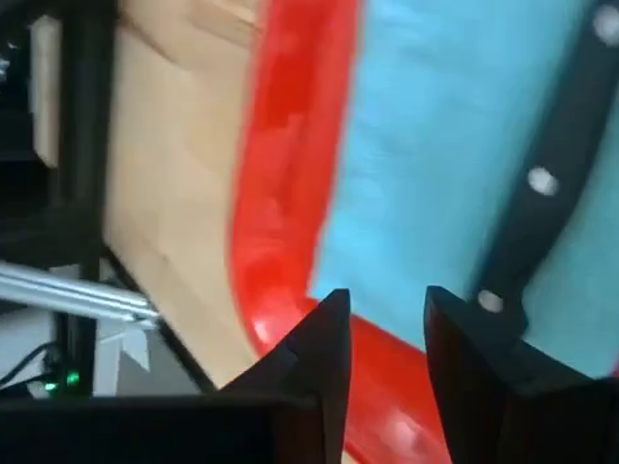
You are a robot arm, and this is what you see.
**In terms of distance to the camera, which is greater: point (275, 160) or the black-handled knife at (557, 167)?
(A) point (275, 160) (B) the black-handled knife at (557, 167)**
A

**depth from camera for point (432, 313)
(A) 18.2 centimeters (B) 9.0 centimeters**
B

**The black-handled knife at (557, 167) is how far from point (286, 85)?
(A) 11.4 centimeters (B) 4.5 centimeters (C) 7.2 centimeters**
A

